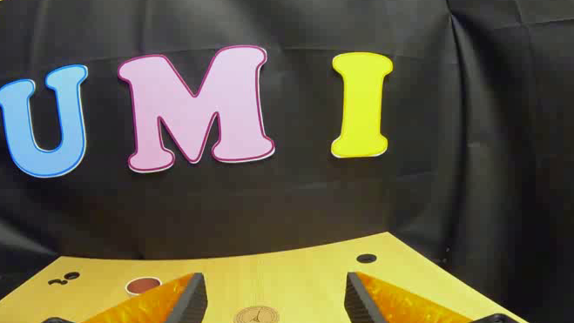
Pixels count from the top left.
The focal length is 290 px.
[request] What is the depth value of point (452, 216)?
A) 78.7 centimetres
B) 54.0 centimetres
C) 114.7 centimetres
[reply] A)
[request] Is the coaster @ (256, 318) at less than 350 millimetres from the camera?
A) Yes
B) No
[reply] B)
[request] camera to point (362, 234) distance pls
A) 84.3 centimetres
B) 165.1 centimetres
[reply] A)
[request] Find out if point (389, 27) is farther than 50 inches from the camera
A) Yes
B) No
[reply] B)
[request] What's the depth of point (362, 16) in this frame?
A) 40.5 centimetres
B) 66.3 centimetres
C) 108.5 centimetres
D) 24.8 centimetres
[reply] B)
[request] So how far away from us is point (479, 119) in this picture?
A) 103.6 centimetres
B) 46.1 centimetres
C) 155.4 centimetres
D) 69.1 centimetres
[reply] D)
